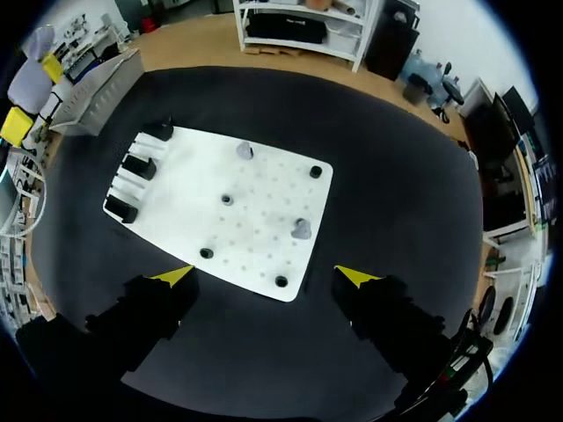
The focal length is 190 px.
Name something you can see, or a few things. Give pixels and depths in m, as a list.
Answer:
- grey earbud (302, 229): 0.156 m

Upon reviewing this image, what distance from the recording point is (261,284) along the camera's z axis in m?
0.18

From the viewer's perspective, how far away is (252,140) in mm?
229

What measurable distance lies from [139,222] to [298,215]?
198 mm

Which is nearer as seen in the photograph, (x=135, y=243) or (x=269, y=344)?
(x=269, y=344)

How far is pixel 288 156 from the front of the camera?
214 millimetres

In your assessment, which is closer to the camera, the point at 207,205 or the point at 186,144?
the point at 207,205

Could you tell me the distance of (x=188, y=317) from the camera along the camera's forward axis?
0.17m

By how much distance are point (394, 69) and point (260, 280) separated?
2145mm

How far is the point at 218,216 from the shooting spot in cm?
19.5

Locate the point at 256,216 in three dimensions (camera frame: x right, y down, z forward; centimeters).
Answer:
(-1.5, 1.3, 19.5)

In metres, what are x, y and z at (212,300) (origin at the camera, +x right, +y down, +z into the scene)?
(-0.063, 0.104, 0.176)

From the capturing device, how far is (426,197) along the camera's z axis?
202 millimetres

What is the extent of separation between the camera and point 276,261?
182 millimetres

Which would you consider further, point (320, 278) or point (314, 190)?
point (314, 190)

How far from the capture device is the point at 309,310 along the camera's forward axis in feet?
0.56

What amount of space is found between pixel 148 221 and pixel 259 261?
14.7 centimetres

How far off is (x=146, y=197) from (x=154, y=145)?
0.08m
